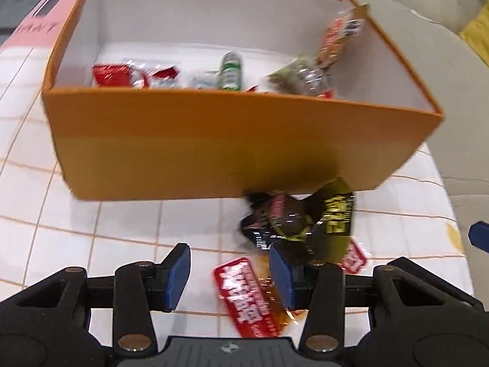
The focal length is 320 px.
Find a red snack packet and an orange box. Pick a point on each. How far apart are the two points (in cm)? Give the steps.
Red snack packet: at (236, 279), depth: about 21.2 cm
Orange box: at (122, 142), depth: about 18.1 cm
Offset across the image: about 11.4 cm
Depth offset = 21.2 - 18.1 = 3.1 cm
Straight-line distance = sqrt(offset across the image^2 + depth offset^2) = sqrt(11.4^2 + 3.1^2) = 11.8 cm
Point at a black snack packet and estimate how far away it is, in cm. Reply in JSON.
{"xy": [316, 221], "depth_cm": 23.6}
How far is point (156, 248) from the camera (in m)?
0.227
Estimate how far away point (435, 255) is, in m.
0.283
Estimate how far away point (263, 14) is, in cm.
34.2
